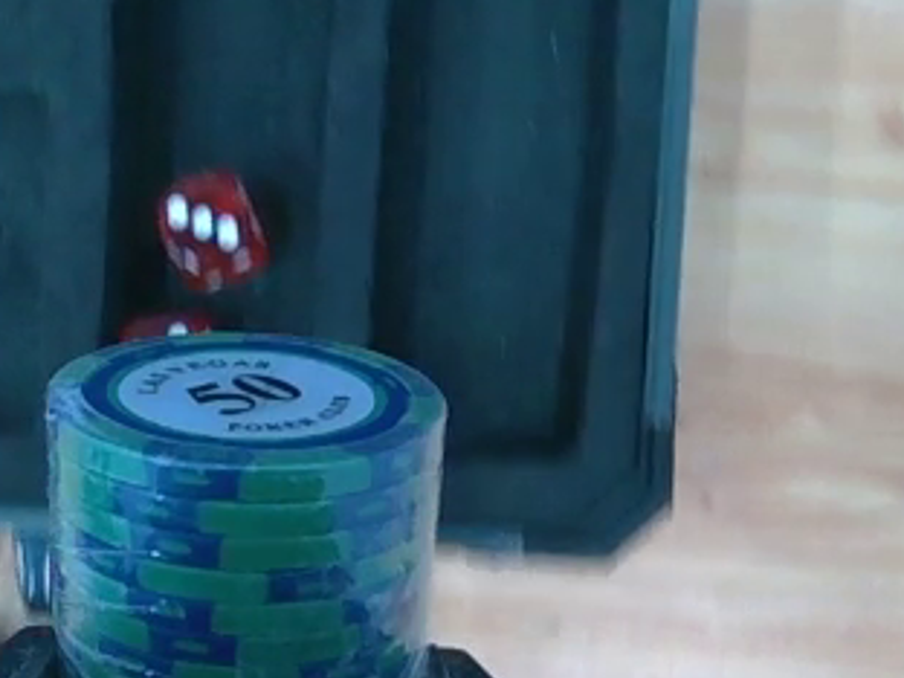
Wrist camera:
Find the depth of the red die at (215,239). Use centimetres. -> Approximately 24 cm.
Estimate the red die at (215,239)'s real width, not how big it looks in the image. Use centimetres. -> Best guess: 2 cm.
